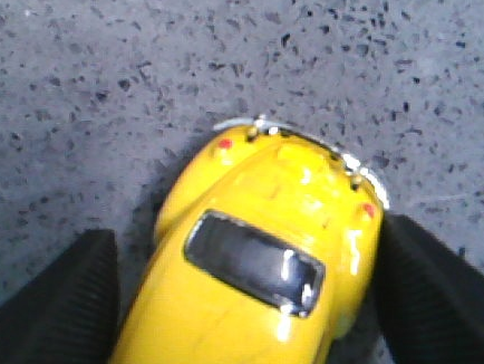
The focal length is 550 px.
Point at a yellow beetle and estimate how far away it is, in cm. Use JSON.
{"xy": [265, 236], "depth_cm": 9.8}
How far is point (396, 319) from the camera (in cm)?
10.5
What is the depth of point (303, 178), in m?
0.10
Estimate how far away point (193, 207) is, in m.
0.10
